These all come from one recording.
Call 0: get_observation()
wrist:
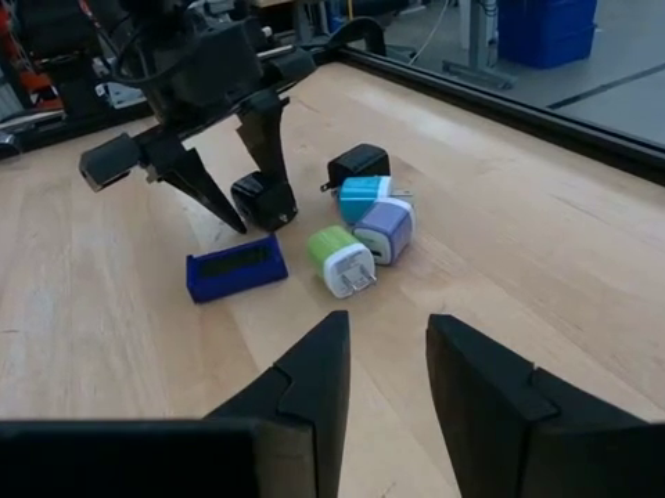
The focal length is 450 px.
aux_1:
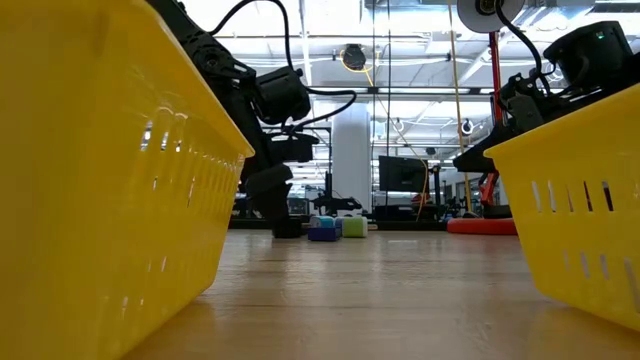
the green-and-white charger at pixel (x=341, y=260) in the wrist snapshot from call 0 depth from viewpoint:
10.1 inches.
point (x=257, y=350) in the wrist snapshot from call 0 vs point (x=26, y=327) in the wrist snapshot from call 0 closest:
Point (x=257, y=350) in the wrist snapshot from call 0.
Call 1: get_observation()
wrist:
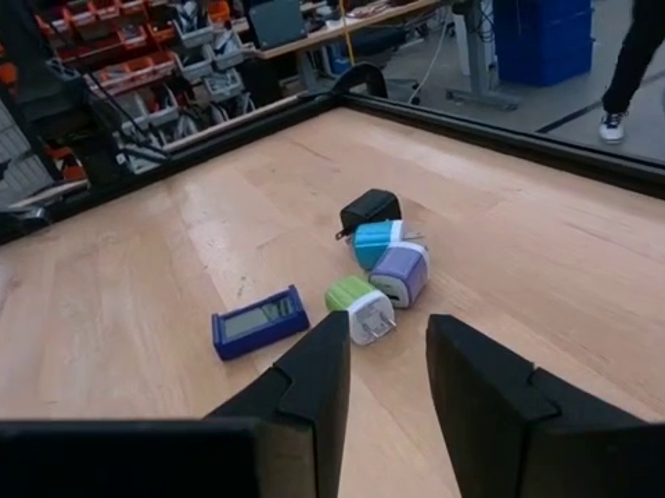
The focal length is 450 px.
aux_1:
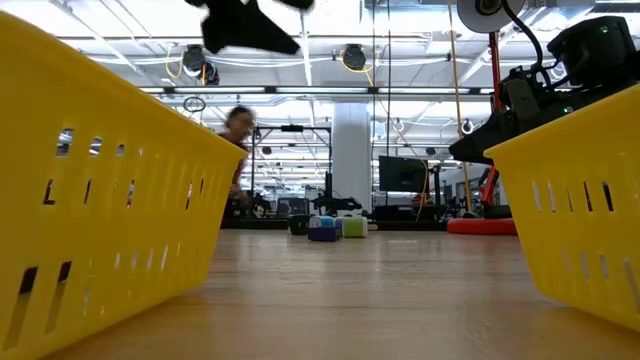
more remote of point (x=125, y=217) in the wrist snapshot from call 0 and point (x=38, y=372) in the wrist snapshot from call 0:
Point (x=125, y=217) in the wrist snapshot from call 0.
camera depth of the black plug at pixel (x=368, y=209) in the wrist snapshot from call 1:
13.7 inches.
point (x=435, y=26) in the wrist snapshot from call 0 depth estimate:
142.7 inches.
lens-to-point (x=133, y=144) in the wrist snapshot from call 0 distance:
11.1 inches.
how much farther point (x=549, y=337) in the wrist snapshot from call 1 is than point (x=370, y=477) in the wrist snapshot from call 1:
1.5 inches.
